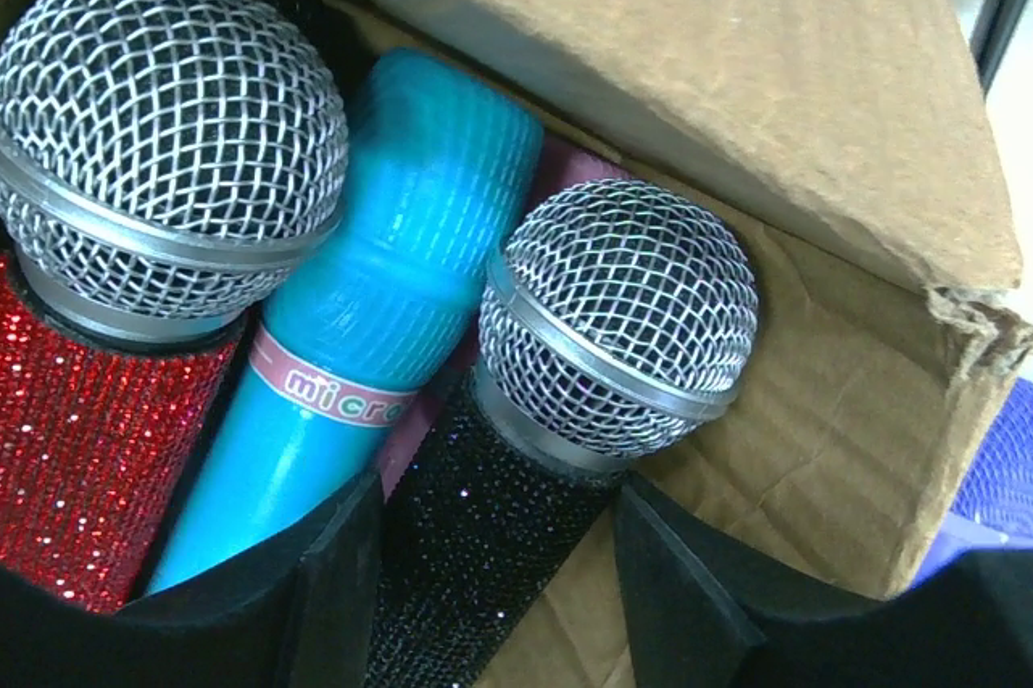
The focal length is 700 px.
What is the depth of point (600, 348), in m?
0.10
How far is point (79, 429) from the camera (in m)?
0.11
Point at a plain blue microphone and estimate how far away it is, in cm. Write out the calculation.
Position in the image: (368, 285)
Edges: (264, 312), (421, 384)
Size in pixels = sqrt((421 - 264)**2 + (384 - 312)**2) = 173 px
Real size ~ 3.1 cm
Depth = focal length * real size / size in pixels = 700 * 3.1 / 173 = 12.5 cm
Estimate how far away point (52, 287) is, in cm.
10.1
